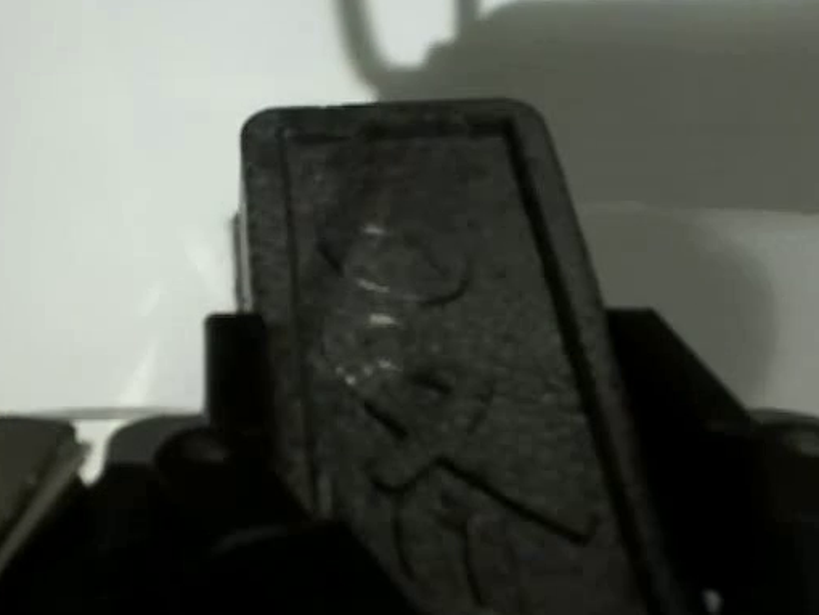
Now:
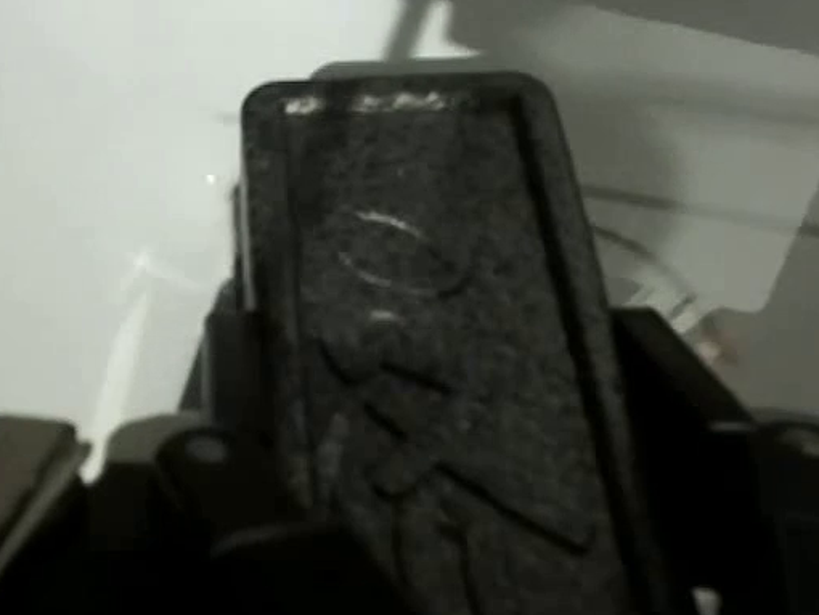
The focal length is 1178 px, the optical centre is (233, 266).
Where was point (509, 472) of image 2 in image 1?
moved
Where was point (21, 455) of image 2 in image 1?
on the gripper
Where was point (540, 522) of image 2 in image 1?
moved
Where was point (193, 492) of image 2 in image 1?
on the gripper
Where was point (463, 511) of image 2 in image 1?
moved
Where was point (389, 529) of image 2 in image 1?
moved
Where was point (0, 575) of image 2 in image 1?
on the gripper
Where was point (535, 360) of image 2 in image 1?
moved
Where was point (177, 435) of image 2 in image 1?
on the gripper
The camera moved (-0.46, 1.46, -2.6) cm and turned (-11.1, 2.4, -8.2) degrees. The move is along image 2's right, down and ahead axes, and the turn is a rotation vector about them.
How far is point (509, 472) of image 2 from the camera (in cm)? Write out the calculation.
Match in image 1: it moved, so can't triangulate
Depth ≈ 14.1 cm
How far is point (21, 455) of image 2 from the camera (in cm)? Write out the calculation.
Match in image 1: it moves with the camera, so can't triangulate
Depth ≈ 11.9 cm
